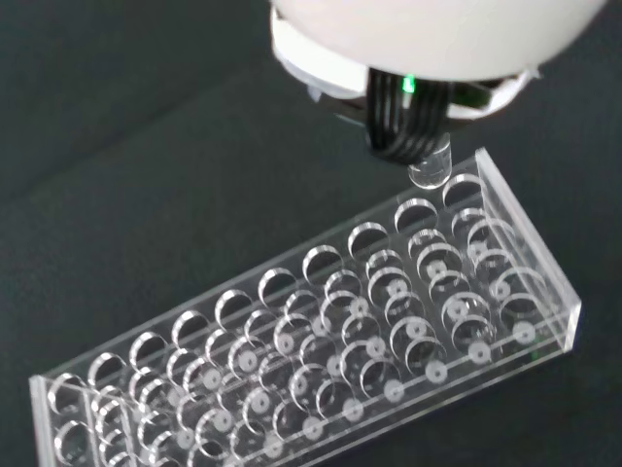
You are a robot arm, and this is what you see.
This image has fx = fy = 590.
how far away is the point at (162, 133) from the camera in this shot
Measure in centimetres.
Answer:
44.0
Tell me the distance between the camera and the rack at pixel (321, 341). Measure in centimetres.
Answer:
33.7
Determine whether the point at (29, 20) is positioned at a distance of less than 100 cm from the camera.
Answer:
Yes.
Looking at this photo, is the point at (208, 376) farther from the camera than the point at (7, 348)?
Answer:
No.
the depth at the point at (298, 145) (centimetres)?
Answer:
39.7
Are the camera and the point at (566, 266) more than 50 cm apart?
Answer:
No.
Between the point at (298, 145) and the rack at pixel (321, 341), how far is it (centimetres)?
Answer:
13.5
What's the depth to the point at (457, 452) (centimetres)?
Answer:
29.4
